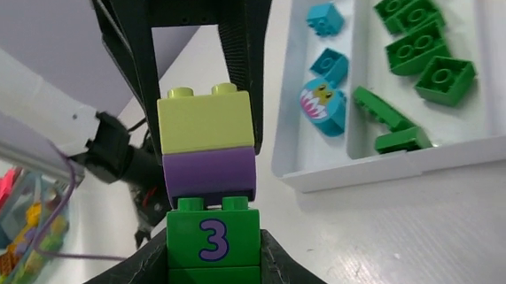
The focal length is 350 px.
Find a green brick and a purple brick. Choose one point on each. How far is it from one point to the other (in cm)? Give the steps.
Green brick: pixel (206, 238), depth ≈ 11.9 cm
Purple brick: pixel (209, 175), depth ≈ 12.1 cm
Offset in the image plane ≈ 2.2 cm
Depth offset = 12.1 - 11.9 = 0.2 cm
Total distance = √(offset in the image plane² + depth offset²) = √(2.2² + 0.2²) = 2.2 cm
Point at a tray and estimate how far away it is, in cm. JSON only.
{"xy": [471, 20], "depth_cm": 30.5}
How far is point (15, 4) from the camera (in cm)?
62.5
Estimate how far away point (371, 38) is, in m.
0.375
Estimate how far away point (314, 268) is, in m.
0.336
